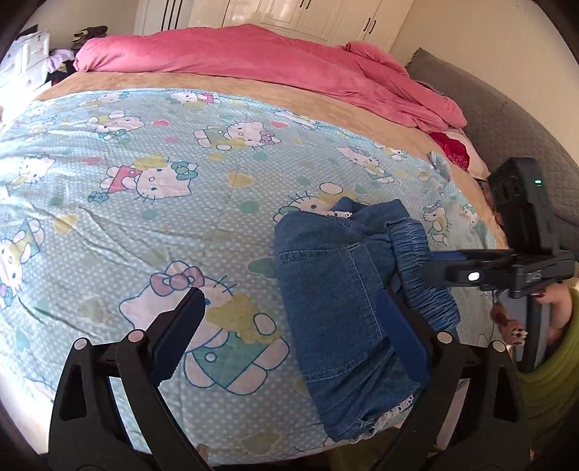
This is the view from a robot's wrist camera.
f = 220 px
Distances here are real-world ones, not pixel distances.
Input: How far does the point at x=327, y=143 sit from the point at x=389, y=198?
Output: Approximately 6.1 in.
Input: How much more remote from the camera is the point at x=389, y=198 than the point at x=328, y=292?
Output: Approximately 7.7 in.
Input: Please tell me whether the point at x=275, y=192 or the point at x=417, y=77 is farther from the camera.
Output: The point at x=417, y=77.
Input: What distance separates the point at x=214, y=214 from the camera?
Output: Approximately 8.6 in.
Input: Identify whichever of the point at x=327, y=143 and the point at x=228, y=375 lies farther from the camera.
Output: The point at x=327, y=143.
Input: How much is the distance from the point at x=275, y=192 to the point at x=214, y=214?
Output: Approximately 3.2 in.
